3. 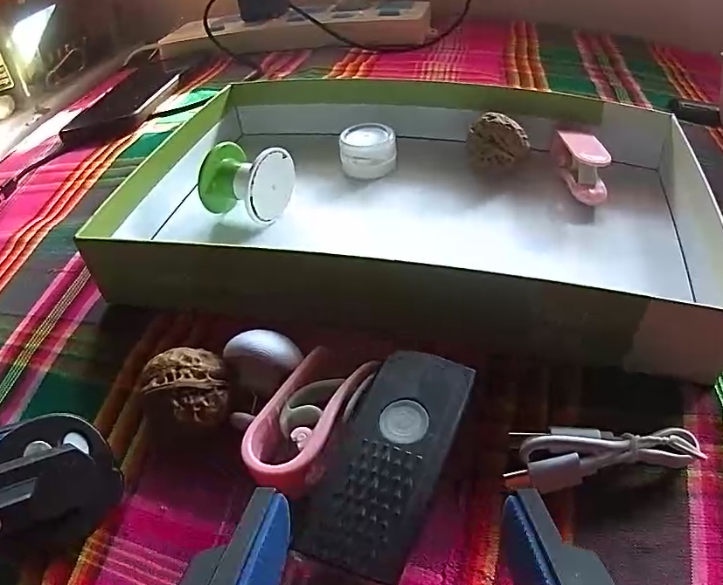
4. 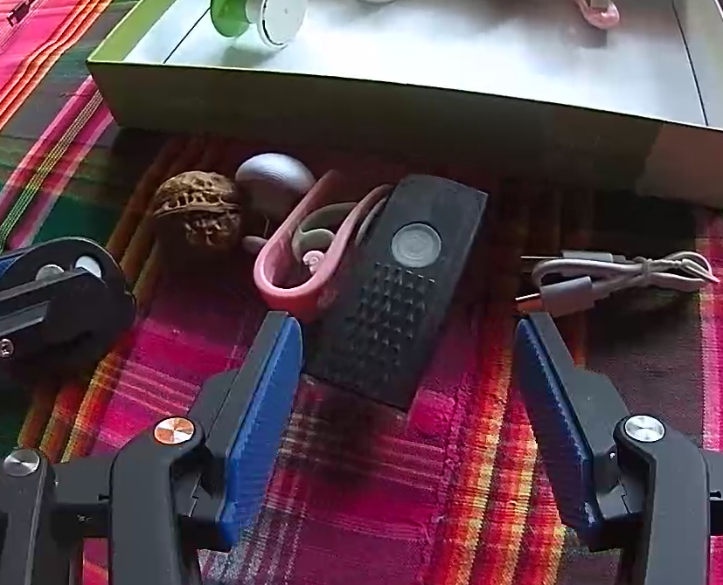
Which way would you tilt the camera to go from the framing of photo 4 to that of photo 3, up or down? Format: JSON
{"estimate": "up"}
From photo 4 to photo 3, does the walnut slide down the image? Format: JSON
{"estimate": "yes"}
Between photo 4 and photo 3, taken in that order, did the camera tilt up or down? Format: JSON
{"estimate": "up"}
